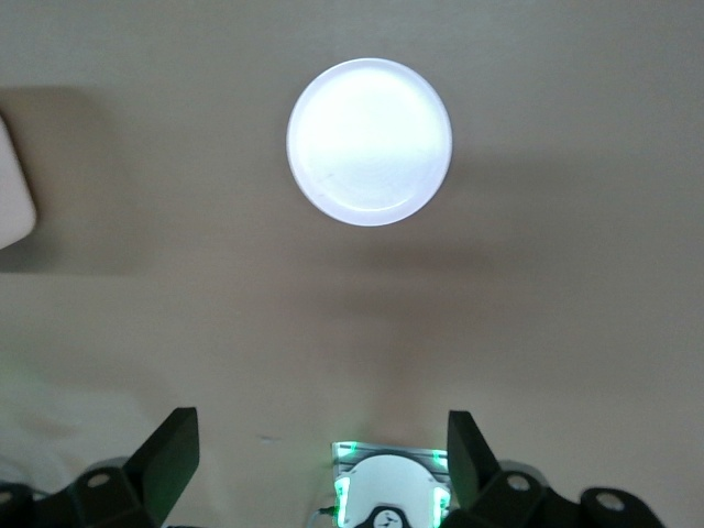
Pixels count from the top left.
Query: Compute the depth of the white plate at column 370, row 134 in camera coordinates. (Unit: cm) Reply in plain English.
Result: The white plate at column 370, row 134 sits 48.4 cm from the camera.
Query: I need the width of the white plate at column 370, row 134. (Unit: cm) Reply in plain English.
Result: The true width of the white plate at column 370, row 134 is 18.5 cm.
